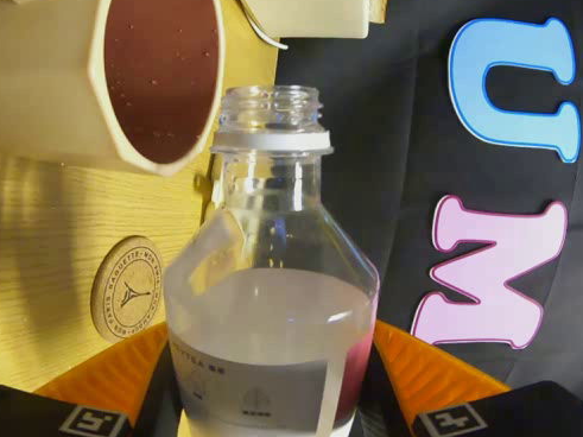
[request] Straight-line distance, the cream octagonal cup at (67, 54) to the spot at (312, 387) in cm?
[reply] 10.7 cm
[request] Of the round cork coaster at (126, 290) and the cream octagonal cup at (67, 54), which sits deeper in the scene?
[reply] The round cork coaster
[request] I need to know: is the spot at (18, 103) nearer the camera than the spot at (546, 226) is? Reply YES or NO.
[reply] YES
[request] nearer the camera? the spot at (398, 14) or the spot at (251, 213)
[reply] The spot at (251, 213)
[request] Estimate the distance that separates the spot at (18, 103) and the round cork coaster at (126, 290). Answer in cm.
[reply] 19.0 cm
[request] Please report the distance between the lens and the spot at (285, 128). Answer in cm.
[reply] 9.5 cm
